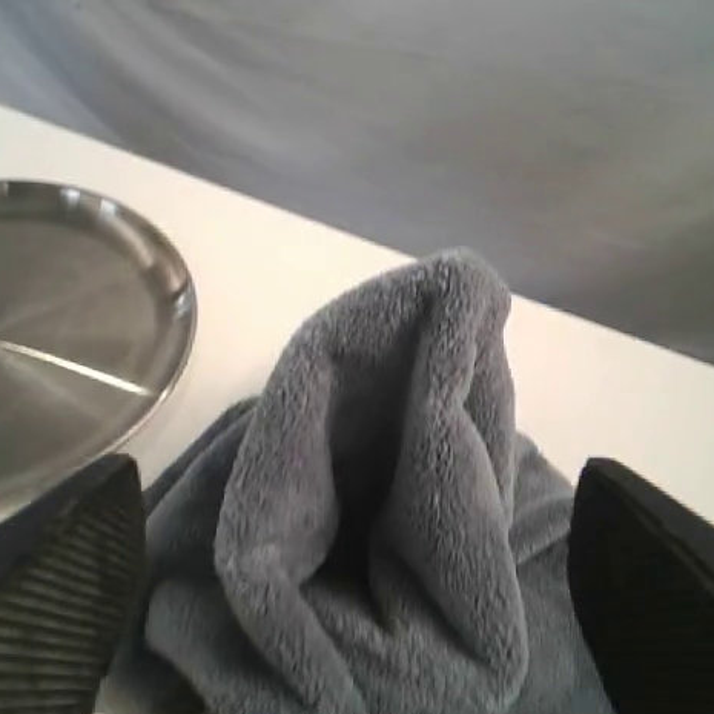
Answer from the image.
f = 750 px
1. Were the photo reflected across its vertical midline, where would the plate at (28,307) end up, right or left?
Right
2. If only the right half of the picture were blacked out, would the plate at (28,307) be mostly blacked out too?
No
